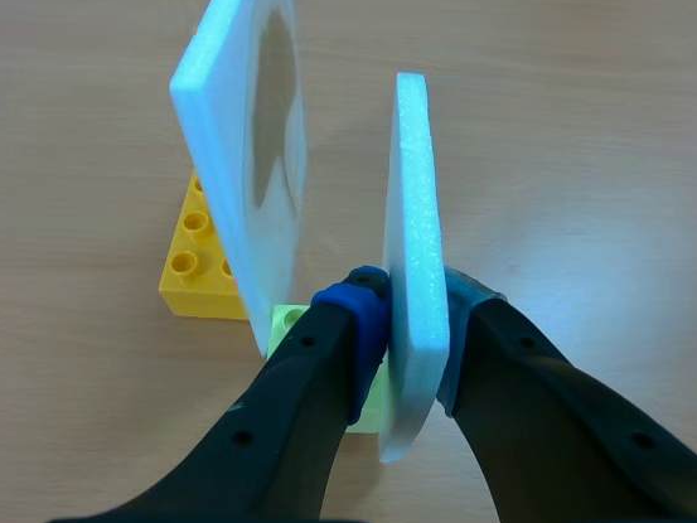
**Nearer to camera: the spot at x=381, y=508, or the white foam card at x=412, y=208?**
the white foam card at x=412, y=208

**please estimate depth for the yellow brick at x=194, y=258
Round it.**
around 16 cm

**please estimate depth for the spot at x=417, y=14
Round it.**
around 26 cm

